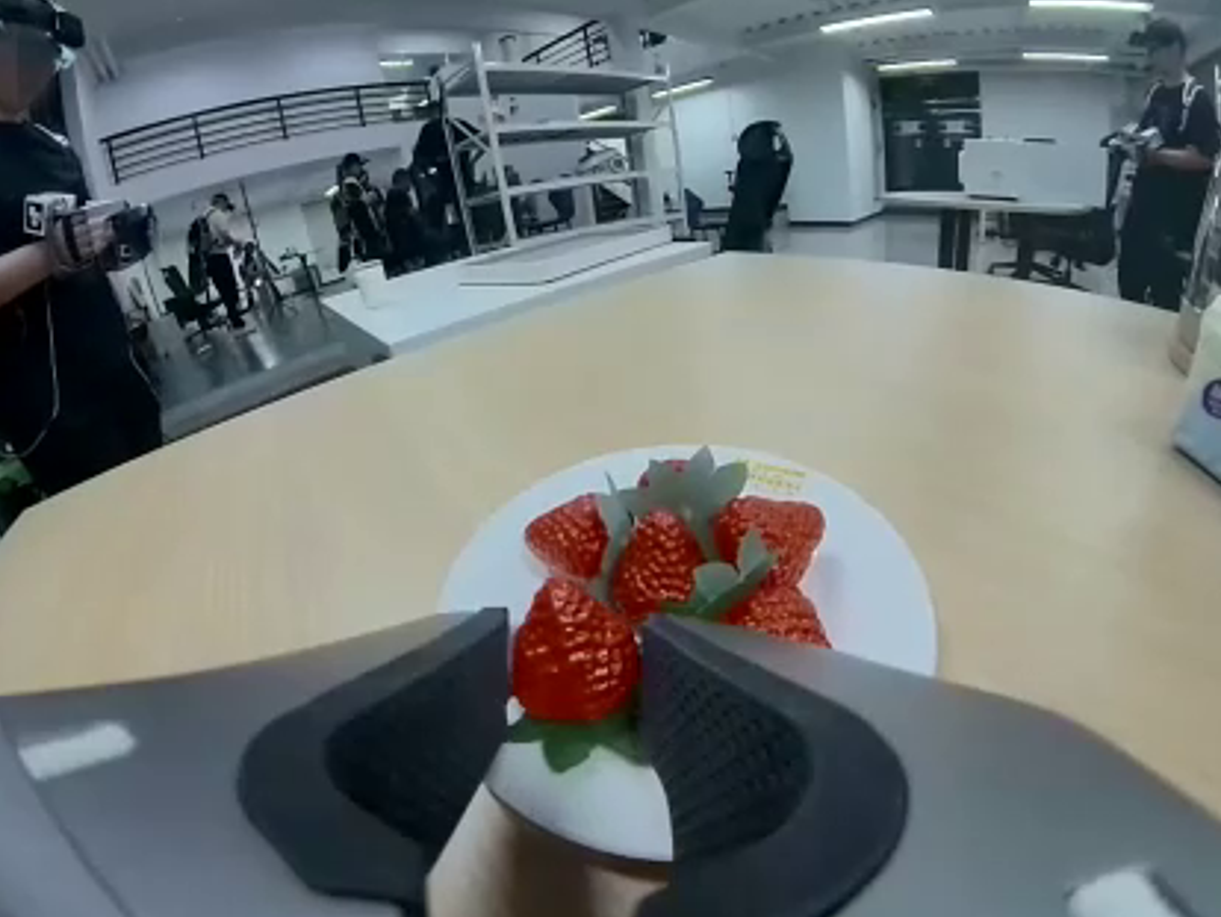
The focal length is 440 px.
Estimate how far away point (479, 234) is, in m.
3.342
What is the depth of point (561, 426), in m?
0.256
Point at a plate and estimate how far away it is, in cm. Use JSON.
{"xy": [868, 594], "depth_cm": 10.8}
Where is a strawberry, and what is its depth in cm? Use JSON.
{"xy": [567, 535], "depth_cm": 13.1}
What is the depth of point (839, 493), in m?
0.145
